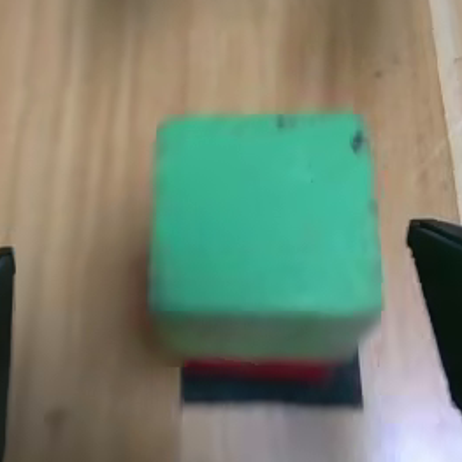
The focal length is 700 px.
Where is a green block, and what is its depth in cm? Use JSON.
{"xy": [266, 252], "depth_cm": 13.8}
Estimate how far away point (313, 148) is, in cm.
14.5
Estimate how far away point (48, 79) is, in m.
0.235
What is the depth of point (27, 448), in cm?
19.4
